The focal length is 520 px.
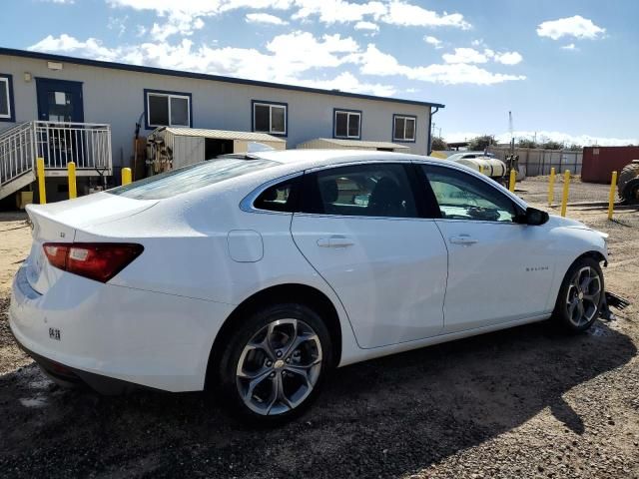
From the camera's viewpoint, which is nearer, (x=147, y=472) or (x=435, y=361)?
(x=147, y=472)

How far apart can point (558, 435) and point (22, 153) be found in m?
13.9

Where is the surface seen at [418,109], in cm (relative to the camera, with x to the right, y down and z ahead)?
(443, -582, 2333)

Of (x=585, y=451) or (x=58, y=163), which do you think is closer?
(x=585, y=451)

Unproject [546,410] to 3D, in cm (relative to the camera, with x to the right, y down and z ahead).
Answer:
(139, 105, 320)

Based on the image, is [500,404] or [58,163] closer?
[500,404]

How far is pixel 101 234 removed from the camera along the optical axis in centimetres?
248

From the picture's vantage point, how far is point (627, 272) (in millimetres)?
6859

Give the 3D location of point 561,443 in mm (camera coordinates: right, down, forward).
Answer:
(1316, 1110, 2842)

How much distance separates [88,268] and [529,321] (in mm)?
3257

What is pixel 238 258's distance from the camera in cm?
264

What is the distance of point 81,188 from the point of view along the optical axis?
14547 mm

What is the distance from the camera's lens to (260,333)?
9.11ft

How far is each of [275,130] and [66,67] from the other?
7.10 m

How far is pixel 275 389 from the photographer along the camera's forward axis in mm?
2906

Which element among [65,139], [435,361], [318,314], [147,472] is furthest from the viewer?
[65,139]

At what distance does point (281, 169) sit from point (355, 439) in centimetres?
157

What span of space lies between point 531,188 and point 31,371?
27411mm

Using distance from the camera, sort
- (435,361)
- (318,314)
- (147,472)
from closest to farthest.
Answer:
(147,472) < (318,314) < (435,361)

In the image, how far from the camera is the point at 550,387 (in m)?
3.52

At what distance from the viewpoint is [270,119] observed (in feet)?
62.1

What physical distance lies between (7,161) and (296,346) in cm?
1298

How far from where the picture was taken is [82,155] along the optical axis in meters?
14.1
